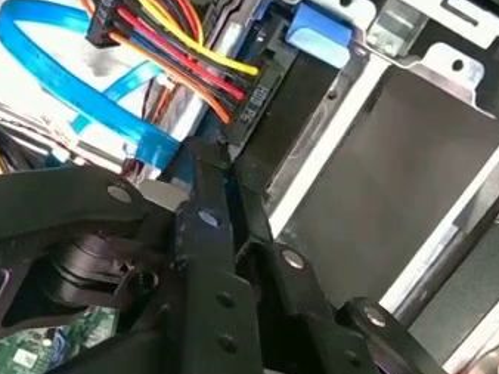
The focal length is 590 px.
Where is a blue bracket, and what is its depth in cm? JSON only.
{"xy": [319, 28], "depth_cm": 15.5}
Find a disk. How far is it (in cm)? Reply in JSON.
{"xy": [304, 116], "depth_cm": 16.8}
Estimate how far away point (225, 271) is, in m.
0.104
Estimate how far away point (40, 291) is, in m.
0.105
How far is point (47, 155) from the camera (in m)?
0.278
